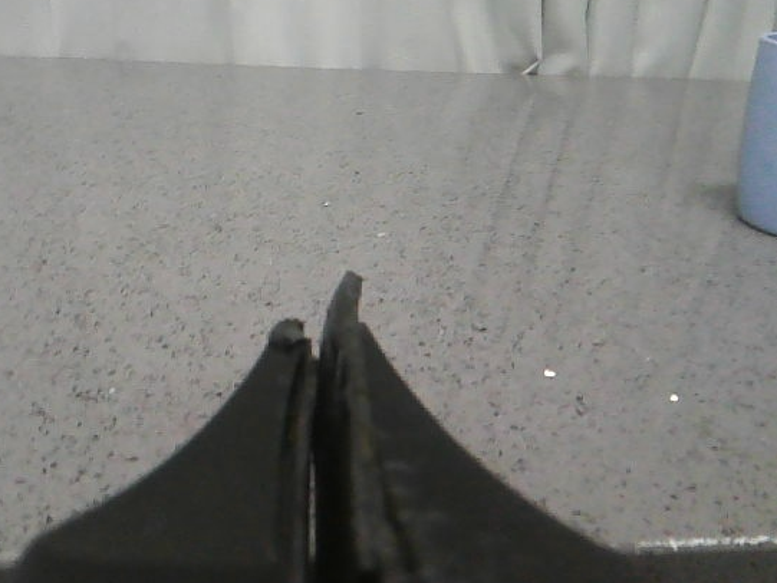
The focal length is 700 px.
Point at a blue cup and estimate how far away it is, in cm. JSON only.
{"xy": [763, 157], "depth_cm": 39.2}
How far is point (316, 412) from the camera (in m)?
0.11
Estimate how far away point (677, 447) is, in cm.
23.4
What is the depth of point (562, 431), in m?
0.24
